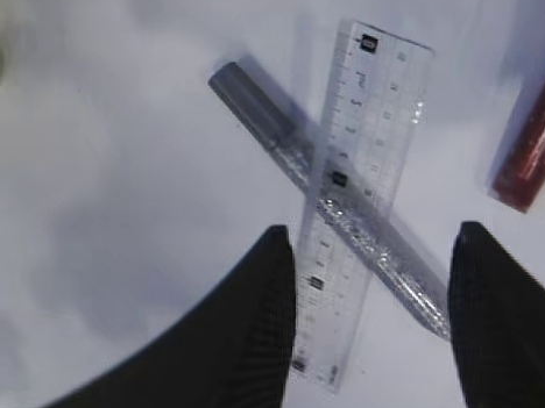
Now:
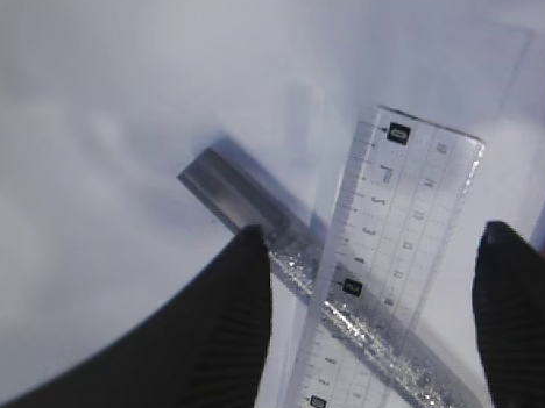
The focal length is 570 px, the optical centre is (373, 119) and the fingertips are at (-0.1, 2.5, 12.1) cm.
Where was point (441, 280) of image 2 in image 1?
[410, 176]
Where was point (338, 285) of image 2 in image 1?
[328, 176]
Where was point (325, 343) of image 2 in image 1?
[320, 228]
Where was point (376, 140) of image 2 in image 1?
[352, 49]
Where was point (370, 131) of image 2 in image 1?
[347, 42]
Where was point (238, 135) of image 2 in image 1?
[252, 47]
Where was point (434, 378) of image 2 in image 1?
[412, 269]
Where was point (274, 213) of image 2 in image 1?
[282, 120]
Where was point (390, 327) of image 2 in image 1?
[370, 215]
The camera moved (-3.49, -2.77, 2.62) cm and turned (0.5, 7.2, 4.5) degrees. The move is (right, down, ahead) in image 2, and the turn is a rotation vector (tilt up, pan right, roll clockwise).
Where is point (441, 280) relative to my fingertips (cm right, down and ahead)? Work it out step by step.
Same point in image 1: (410, 176)
Lens distortion: small
Corrected for the turn = (410, 176) rotated by (-0.5, -7.2, -4.5) degrees = (343, 181)
Disparity in y = 181 - 280 = -99 px
Pixels from centre = 181 - 119 = 62 px
Depth = (focal length × move down - pixels from centre × move ahead) / disparity = (570 × (-2.77) - 62 × 2.62) / (-99) = (-1578.9 - 162.44) / (-99) = -1741.34 / (-99) = 17.6 cm
Right of the camera = (x - centre x) × depth / focal length = (441 - 373) × 17.6 / 570 = 2.1 cm
Down from the camera = (y - centre y) × depth / focal length = (280 - 119) × 17.6 / 570 = 5.0 cm
From the fingertips = (right, down, depth) - fingertips = (2.1, 5.0, 17.6) - (-0.1, 2.5, 12.1) = (2.2, 2.5, 5.5) cm
Between the fingers? no
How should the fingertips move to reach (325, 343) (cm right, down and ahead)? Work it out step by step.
Same point in image 1: (320, 228)
Lens distortion: small
Corrected for the turn = (320, 228) rotated by (-0.5, -7.2, -4.5) degrees = (256, 242)
Disparity in y = 242 - 343 = -101 px
Pixels from centre = 242 - 119 = 123 px
Depth = (focal length × move down - pixels from centre × move ahead) / disparity = (570 × (-2.77) - 123 × 2.62) / (-101) = (-1578.9 - 322.26) / (-101) = -1901.16 / (-101) = 18.8 cm
Right of the camera = (x - centre x) × depth / focal length = (325 - 373) × 18.8 / 570 = -1.6 cm
Down from the camera = (y - centre y) × depth / focal length = (343 - 119) × 18.8 / 570 = 7.4 cm
From the fingertips = (right, down, depth) - fingertips = (-1.6, 7.4, 18.8) - (-0.1, 2.5, 12.1) = (-1.5, 4.9, 6.7) cm
Between the fingers? no
